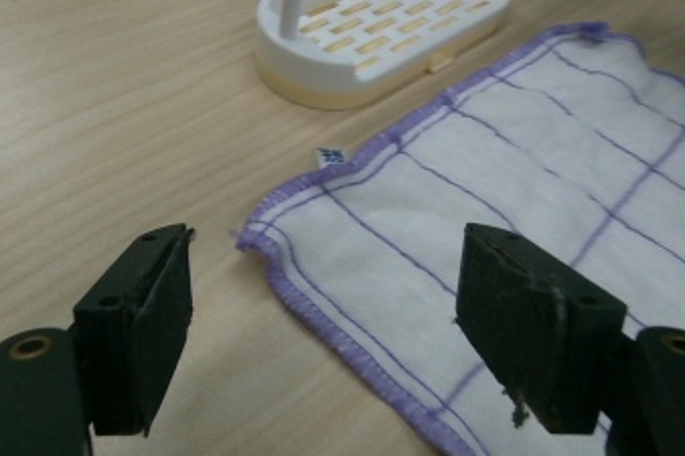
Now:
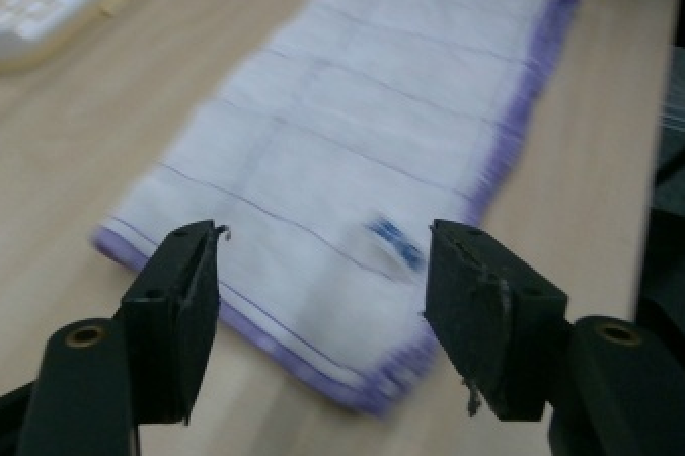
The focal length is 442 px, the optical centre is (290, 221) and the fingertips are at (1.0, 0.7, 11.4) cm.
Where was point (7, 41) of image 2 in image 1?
[339, 74]
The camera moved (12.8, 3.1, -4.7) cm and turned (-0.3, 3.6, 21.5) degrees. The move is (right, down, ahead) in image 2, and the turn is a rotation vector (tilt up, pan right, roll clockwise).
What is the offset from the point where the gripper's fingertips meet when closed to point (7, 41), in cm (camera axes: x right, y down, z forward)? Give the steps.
Same point in image 1: (339, 74)
Lens distortion: small
With the camera's turn undone = (339, 74) rotated by (0.3, -3.6, -21.5) degrees = (254, 69)
Shift in x = 254 − 7 = 247 px
Pixels from centre = 254 − 290 = -36 px
Depth = (focal length × move right − pixels from centre × move ahead) ÷ shift = (442 × 12.8 − (-36) × (-4.7)) ÷ 247 = (5657.6 − 169.2) ÷ 247 = 5488.4 ÷ 247 = 22.2 cm
Right of the camera ≈ -14.4 cm
Down from the camera ≈ -9.2 cm
Offset = (right, down, depth) − fingertips = (-14.4, -9.2, 22.2) − (1.0, 0.7, 11.4) = (-15.4, -9.9, 10.8) cm
Between the fingers? no
